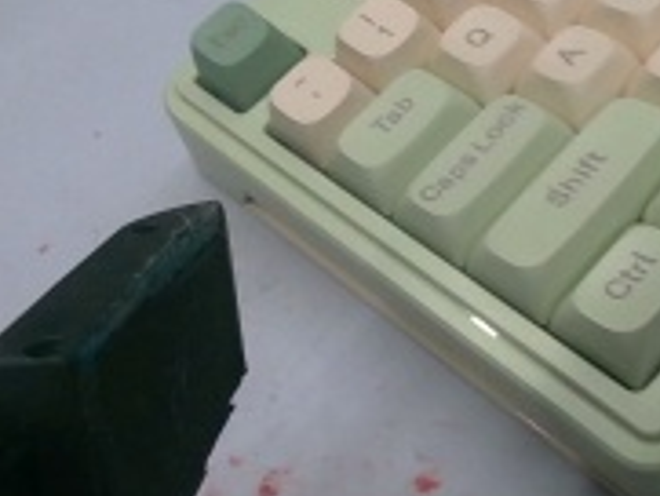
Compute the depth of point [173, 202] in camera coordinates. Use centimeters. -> 21.5
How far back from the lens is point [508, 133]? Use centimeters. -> 13.6
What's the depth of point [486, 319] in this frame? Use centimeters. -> 12.6
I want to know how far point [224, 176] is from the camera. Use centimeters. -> 19.2
